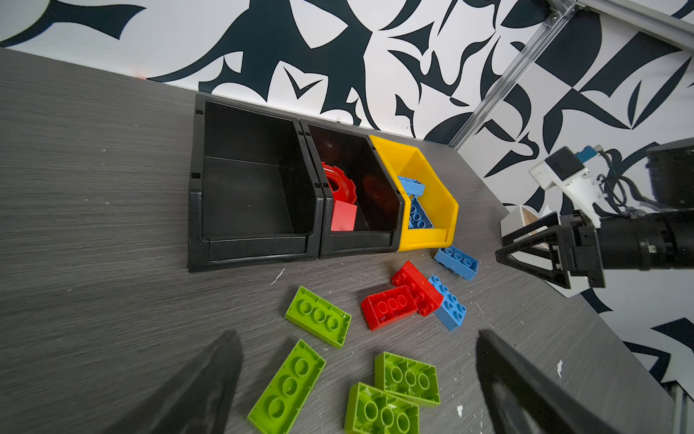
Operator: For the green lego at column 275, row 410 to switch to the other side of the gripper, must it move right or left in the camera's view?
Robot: right
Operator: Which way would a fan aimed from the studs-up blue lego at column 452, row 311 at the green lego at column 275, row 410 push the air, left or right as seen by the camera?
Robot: left
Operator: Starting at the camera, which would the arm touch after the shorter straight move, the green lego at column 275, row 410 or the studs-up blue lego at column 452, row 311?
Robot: the green lego
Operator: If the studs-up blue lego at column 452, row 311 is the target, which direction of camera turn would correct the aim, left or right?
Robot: right
